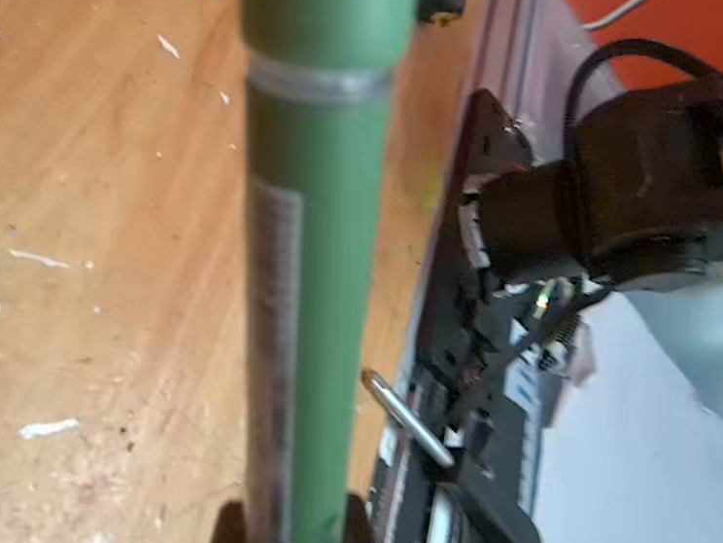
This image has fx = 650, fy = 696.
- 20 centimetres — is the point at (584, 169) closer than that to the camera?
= No.
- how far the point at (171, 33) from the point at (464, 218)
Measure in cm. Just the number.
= 20.6
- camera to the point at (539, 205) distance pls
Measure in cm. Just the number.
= 37.1
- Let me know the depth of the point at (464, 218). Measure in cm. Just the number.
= 40.0
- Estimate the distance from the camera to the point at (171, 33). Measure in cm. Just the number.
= 26.6
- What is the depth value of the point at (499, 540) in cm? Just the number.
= 36.7
